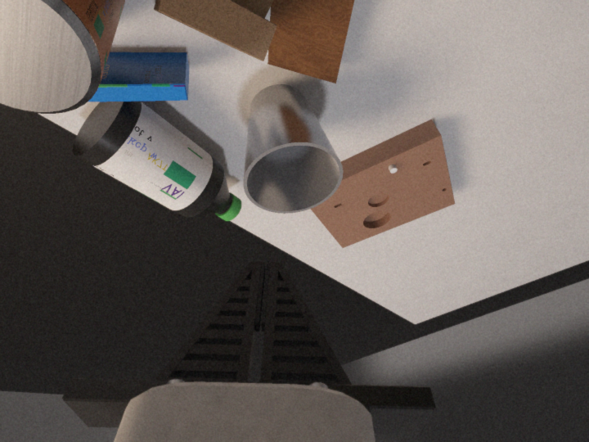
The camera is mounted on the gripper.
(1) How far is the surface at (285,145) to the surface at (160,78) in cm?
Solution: 10.6 cm
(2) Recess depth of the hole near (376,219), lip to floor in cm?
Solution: 1.2 cm
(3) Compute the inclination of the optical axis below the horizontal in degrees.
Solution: 36 deg
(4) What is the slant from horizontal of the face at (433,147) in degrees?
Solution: 0 deg
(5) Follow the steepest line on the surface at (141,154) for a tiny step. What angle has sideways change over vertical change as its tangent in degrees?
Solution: 58 deg
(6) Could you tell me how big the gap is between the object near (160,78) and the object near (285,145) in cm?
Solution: 5.5 cm
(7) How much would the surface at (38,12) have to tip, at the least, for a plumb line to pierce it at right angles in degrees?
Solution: 0 deg
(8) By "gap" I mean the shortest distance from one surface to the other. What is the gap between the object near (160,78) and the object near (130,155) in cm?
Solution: 0.5 cm
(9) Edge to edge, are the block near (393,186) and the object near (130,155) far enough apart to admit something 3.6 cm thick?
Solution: yes
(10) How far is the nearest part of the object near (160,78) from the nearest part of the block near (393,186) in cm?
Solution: 18.3 cm
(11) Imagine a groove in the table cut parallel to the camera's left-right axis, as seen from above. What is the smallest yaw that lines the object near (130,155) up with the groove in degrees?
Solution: 56 deg
